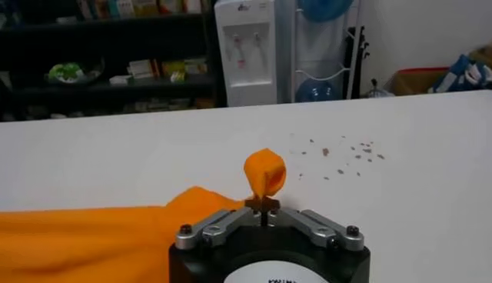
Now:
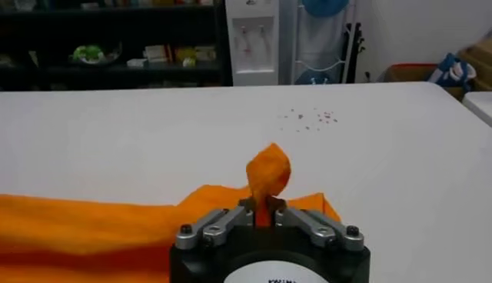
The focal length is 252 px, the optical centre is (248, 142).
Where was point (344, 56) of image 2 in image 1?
[348, 63]
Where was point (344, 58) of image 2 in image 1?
[348, 65]
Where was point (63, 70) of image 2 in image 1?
[39, 91]
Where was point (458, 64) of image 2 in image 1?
[474, 66]
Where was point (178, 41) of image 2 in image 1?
[166, 55]
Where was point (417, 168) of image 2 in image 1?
out of view
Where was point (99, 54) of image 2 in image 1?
[78, 72]
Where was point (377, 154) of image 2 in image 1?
[480, 224]
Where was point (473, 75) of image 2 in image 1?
[491, 78]
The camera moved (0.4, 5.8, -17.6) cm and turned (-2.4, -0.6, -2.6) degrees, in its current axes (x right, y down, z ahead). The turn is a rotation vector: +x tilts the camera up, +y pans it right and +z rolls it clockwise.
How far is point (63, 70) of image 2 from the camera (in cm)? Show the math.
Same point in image 1: (39, 91)
Lens distortion: small
Without the rotation = (39, 91) rotated by (2.4, 0.6, 2.6) degrees = (44, 71)
Disparity in x = 44 - 63 = -19 px
Pixels from centre = 44 - 248 = -204 px
Depth = (focal length * move right - pixels from centre * move ahead) / disparity = (252 * 0.4 - (-204) * (-17.6)) / (-19) = (100.8 - 3590.4) / (-19) = -3489.6 / (-19) = 183.7 cm
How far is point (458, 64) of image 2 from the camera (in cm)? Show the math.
Same point in image 1: (474, 66)
Lens distortion: small
Without the rotation = (474, 66) rotated by (2.4, 0.6, 2.6) degrees = (485, 64)
Disparity in x = 485 - 458 = 27 px
Pixels from centre = 485 - 248 = 237 px
Depth = (focal length * move right - pixels from centre * move ahead) / disparity = (252 * 0.4 - 237 * (-17.6)) / 27 = (100.8 - (-4171.2)) / 27 = 4272 / 27 = 158.2 cm
